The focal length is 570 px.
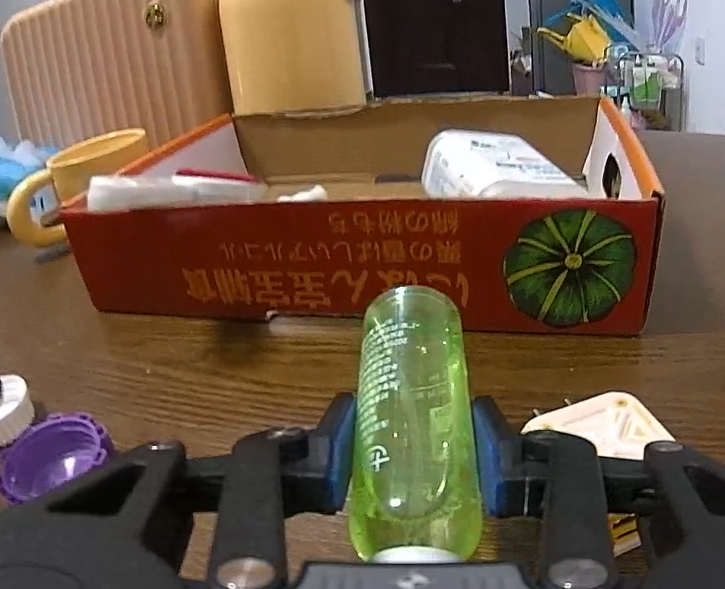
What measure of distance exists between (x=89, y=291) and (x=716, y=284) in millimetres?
377

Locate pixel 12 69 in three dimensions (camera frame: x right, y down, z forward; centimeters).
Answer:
(-44.2, -27.0, 56.5)

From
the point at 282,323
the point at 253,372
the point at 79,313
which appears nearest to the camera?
the point at 253,372

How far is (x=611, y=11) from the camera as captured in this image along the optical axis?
7.115 ft

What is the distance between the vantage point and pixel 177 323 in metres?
0.315

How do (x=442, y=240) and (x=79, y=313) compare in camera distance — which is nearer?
(x=442, y=240)

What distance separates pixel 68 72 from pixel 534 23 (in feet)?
8.882

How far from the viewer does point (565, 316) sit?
0.816ft

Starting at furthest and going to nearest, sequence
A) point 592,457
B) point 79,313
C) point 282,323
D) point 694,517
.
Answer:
1. point 79,313
2. point 282,323
3. point 592,457
4. point 694,517

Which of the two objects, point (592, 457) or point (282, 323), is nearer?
point (592, 457)

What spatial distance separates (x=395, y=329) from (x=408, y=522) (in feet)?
0.179

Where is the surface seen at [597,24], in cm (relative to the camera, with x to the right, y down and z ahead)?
(105.8, -124.1, 222.7)

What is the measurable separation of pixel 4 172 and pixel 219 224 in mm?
399

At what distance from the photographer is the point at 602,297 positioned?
23.8 centimetres

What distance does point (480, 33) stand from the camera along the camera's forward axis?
4.210m

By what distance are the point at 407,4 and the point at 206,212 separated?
466.1cm

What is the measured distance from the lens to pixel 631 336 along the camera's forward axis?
9.69 inches

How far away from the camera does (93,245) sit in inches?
12.17

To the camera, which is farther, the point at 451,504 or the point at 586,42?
the point at 586,42

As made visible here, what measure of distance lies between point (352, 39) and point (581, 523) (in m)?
0.546

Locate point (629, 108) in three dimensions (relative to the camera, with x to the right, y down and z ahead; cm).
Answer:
(95.6, -67.3, 180.7)

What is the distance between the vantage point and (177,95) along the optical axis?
1.777 ft

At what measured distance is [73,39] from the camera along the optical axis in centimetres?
53.2
